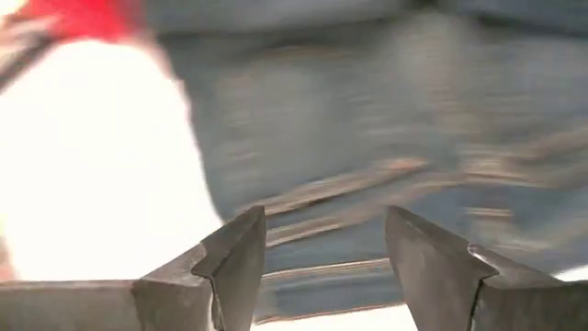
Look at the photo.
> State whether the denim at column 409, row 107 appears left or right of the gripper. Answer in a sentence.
I'd say right.
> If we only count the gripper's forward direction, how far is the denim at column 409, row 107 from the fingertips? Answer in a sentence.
That'd be 18.5cm.
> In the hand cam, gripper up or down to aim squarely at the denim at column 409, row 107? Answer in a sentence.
Nudge it up.
